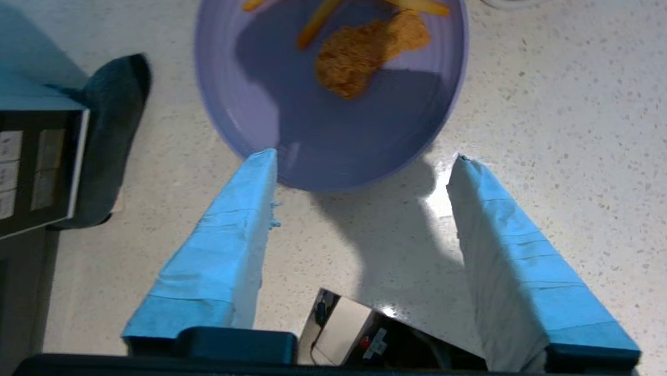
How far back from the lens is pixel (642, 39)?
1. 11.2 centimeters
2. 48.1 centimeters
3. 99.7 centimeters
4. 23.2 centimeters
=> 4
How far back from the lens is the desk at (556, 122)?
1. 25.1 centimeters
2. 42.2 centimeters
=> 1
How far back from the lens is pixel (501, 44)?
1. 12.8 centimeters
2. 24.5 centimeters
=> 2
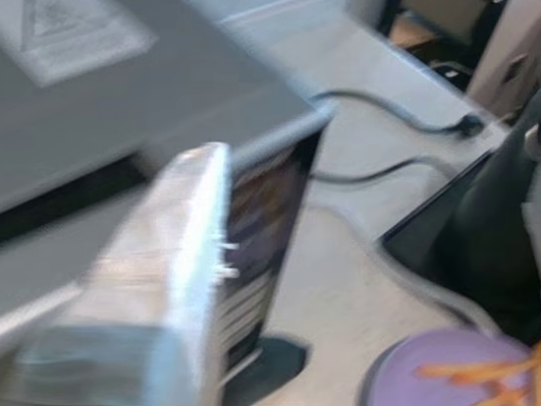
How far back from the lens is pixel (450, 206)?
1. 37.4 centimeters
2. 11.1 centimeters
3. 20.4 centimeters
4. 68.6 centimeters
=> 4
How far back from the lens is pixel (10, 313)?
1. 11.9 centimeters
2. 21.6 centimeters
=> 2
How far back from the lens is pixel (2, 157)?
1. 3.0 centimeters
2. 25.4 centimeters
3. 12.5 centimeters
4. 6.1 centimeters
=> 2
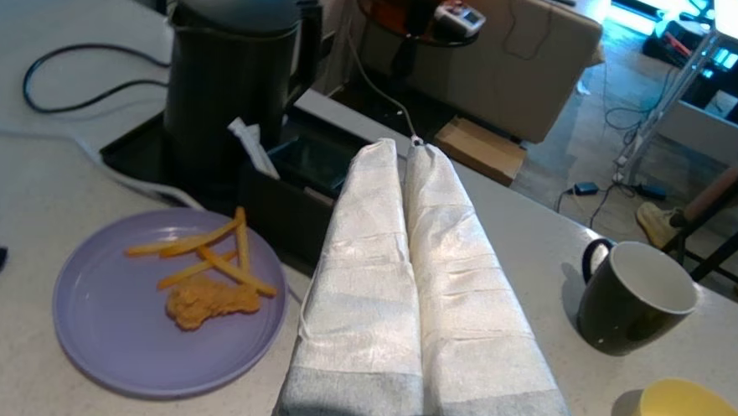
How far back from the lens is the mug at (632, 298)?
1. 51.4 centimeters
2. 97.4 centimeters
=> 1
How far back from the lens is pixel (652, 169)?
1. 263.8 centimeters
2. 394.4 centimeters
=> 1
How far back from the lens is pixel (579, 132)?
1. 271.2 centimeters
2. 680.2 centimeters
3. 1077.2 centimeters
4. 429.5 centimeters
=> 1
